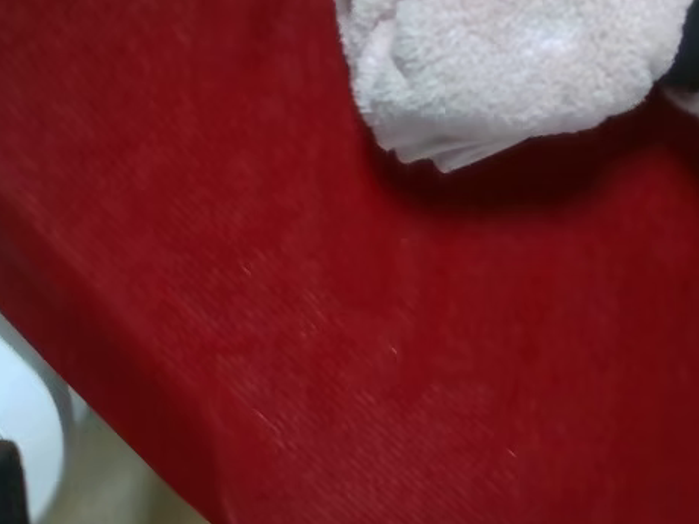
How far does the camera sit from the rolled towel near (531,20)? -> around 0.236 m
Work out how far the spot at pixel (163,31) is from the camera's viewpoint. -> around 0.294 m
Straight-line distance, the spot at pixel (218,111) to the rolled towel near (531,20)? -> around 0.110 m
